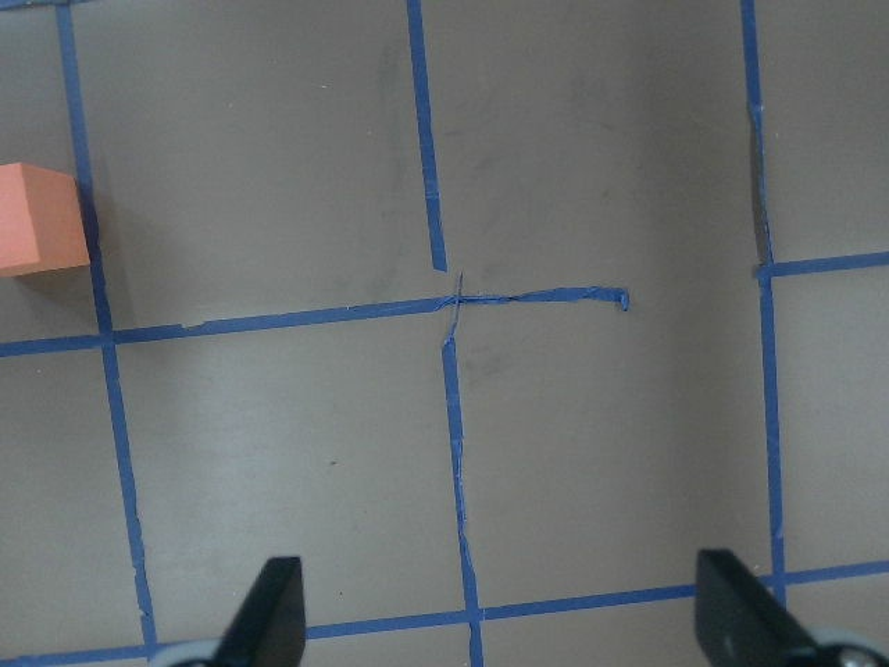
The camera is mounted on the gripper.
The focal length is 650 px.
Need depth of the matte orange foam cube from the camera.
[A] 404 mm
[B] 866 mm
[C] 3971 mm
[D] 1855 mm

[A]

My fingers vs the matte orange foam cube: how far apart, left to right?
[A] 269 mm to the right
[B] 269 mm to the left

[B]

